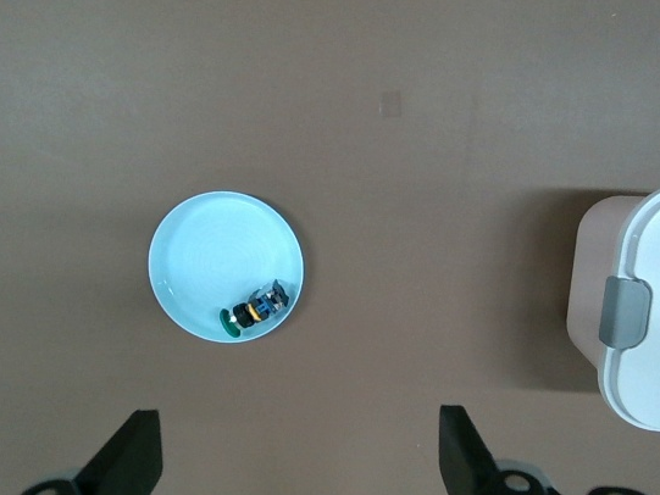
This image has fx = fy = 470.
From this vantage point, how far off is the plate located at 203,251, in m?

0.574

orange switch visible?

no

